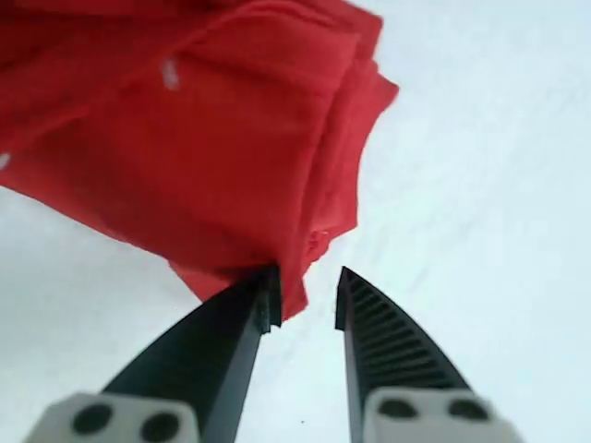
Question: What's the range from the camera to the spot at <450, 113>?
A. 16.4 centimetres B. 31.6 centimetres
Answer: A

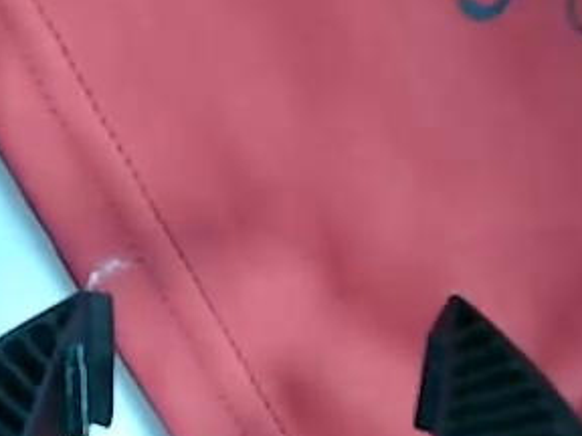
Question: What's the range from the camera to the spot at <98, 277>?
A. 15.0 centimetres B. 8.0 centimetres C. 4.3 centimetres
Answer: A

